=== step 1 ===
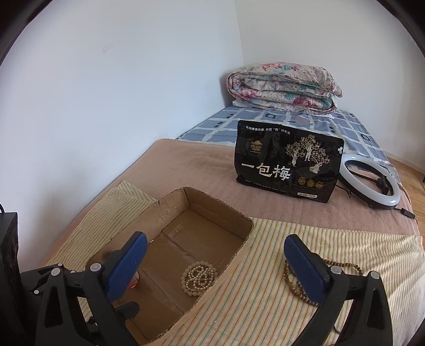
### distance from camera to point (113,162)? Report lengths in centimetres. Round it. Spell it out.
forty-nine centimetres

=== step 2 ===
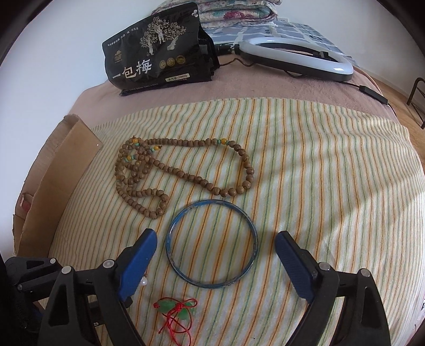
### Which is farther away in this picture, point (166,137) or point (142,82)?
point (142,82)

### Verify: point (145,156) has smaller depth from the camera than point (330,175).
no

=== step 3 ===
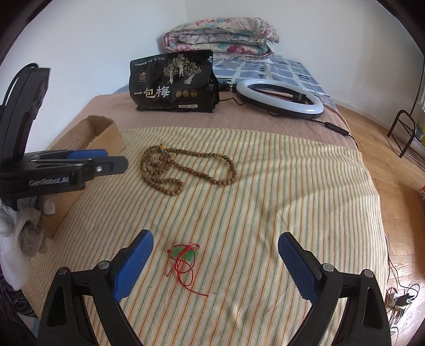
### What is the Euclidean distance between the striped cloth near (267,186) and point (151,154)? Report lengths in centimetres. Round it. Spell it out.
twenty centimetres

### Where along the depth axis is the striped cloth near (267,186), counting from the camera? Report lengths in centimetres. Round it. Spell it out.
twenty-two centimetres

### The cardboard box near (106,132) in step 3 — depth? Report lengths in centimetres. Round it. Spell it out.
twenty-four centimetres

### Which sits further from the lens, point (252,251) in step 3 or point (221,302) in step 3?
point (252,251) in step 3

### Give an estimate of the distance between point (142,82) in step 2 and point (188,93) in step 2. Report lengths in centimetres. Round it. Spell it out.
twelve centimetres

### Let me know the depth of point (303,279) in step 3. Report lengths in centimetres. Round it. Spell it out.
six centimetres

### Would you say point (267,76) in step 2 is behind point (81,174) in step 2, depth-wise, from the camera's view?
yes

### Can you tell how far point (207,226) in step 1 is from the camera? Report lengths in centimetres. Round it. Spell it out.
thirty centimetres

